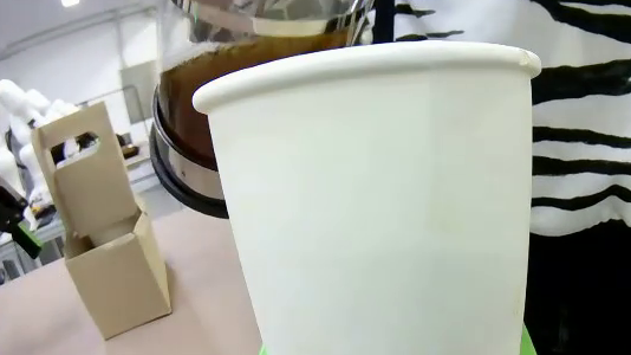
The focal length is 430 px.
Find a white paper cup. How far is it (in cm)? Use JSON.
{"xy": [375, 163], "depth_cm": 6.8}
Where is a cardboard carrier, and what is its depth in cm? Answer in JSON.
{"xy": [112, 256], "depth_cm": 35.4}
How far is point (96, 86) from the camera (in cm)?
496.9
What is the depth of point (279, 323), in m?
0.086
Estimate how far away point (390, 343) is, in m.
0.079
